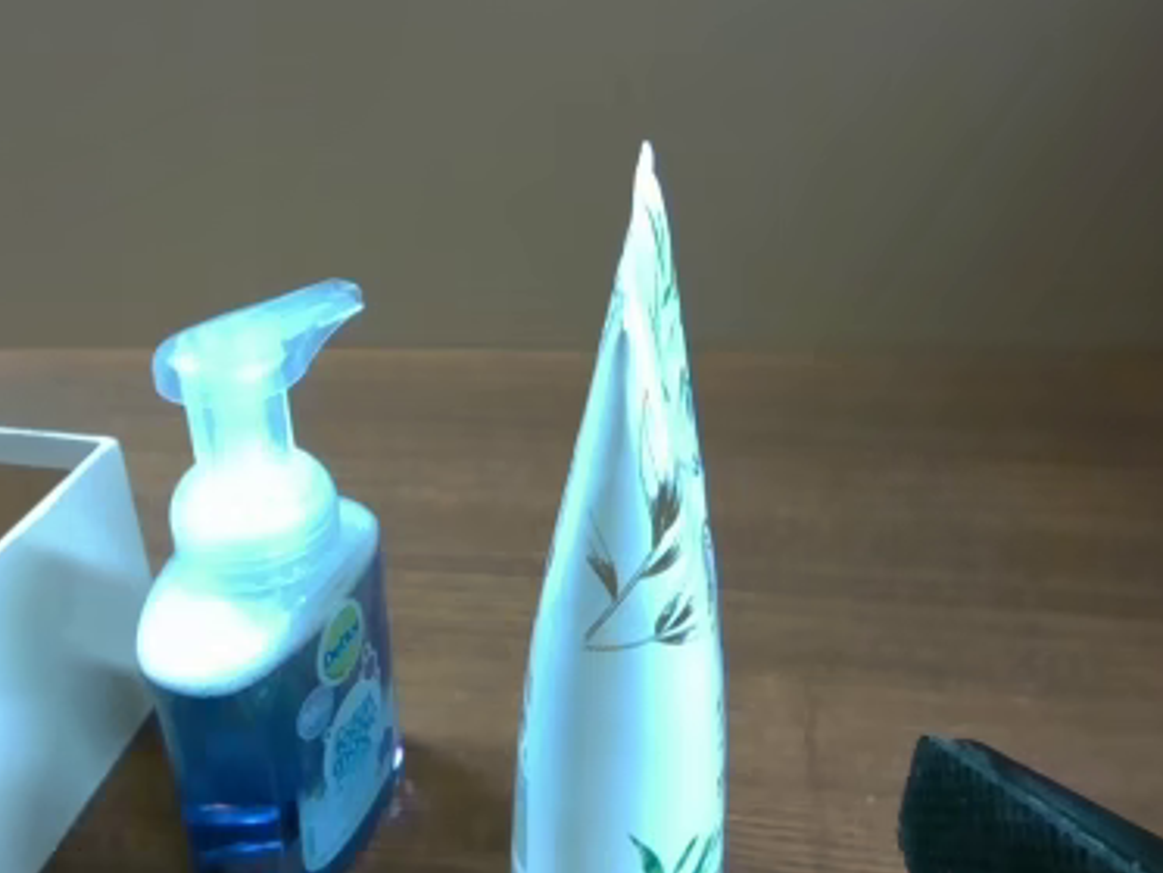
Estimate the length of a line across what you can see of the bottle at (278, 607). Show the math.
True span ≈ 6.2 cm
Edges: (141, 620), (380, 598)
Span in the image = sqrt((380 - 141)^2 + (620 - 598)^2) = 240 px
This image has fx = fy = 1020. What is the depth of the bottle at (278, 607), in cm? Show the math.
Distance = focal length * true span / span in the image = 1020 * 6.2 / 240 = 26.4 cm
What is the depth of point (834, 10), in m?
0.515
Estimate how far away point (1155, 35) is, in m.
0.504
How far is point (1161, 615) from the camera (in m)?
0.379
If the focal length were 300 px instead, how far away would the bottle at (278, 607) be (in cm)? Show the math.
Distance = focal length * true span / span in the image = 300 * 6.2 / 240 = 7.8 cm
